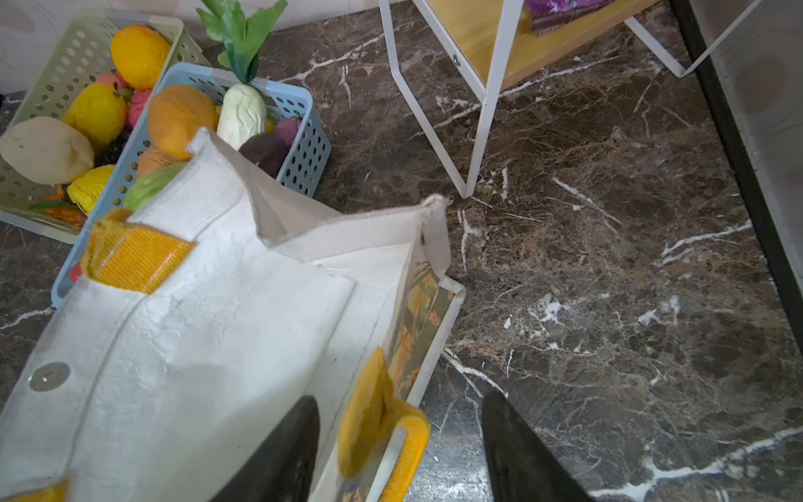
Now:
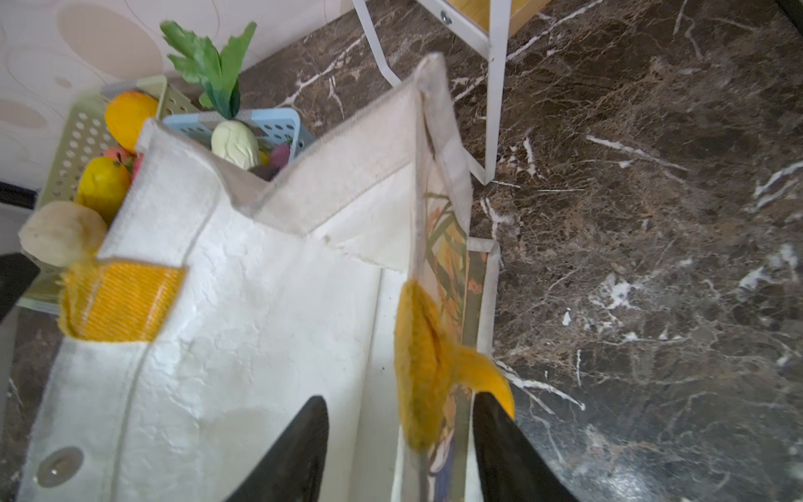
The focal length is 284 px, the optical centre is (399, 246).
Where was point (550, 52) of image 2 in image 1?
[538, 98]
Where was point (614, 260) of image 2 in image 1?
[553, 283]
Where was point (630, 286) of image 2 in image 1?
[561, 306]
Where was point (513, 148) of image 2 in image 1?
[493, 173]
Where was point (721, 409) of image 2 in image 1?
[605, 411]
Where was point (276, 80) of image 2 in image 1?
[291, 53]
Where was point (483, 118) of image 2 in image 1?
[473, 141]
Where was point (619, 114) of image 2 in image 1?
[581, 166]
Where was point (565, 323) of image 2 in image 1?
[505, 326]
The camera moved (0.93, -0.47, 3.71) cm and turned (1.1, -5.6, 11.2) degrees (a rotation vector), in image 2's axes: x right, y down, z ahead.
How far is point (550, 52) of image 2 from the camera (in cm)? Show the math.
Match in image 1: (538, 98)
Lens distortion: small, but non-square pixels can throw off triangulation
Depth by eye ≈ 30.8 cm
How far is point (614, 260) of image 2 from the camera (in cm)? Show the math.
Match in image 1: (553, 283)
Lens distortion: small
Without the rotation = (553, 283) rotated by (-1.1, 5.6, -11.2) degrees = (596, 256)
Disparity in x = 596 - 614 = -18 px
Pixels from centre = 596 - 399 = 197 px
Depth = (focal length · move right - pixels from centre · move ahead) / disparity = (284 · 0.93 - 197 · 3.71) / (-18) = (264.12 - 730.87) / (-18) = -466.75 / (-18) = 25.9 cm
